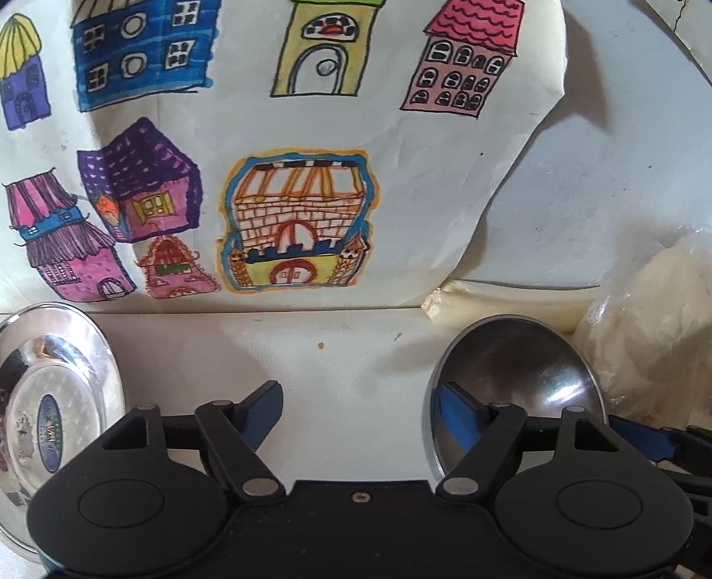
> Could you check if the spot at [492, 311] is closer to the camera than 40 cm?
Yes
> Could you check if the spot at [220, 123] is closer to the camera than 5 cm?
No
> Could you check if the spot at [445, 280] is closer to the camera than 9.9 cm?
No
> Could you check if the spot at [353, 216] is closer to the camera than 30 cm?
Yes
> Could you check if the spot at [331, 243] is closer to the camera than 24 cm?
Yes
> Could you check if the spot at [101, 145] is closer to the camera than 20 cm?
Yes
